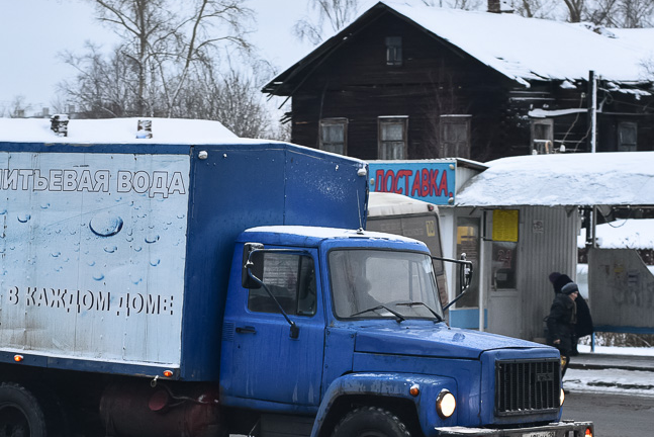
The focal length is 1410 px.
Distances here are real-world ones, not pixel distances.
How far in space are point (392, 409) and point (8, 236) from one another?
12.4ft

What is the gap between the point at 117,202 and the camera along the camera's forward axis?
1146cm

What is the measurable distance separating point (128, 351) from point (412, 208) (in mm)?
13822

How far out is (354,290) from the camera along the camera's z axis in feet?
35.8

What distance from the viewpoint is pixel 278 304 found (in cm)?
1093

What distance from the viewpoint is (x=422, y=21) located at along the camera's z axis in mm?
48684

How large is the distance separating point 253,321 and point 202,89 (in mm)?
50135

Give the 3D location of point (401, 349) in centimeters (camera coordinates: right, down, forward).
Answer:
(54, 95, 1038)

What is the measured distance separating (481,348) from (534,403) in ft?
2.21

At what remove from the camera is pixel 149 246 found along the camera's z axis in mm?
11274

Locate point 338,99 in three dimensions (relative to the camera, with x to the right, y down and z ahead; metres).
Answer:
(0.40, -4.31, 51.36)

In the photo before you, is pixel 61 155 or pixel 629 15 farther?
pixel 629 15

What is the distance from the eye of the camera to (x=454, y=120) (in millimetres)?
48630

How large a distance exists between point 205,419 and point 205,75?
1898 inches

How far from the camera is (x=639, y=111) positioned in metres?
50.4

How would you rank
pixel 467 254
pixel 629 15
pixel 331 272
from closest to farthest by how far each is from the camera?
pixel 331 272
pixel 467 254
pixel 629 15

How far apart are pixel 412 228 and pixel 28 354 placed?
13724 mm

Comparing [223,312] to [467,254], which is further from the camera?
[467,254]

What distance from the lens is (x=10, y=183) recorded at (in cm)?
1199

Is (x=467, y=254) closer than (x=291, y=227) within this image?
No

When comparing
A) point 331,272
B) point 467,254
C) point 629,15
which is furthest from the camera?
point 629,15

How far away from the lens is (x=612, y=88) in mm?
48627

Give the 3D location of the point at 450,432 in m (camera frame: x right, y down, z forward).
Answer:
(0.85, 1.48, 9.90)
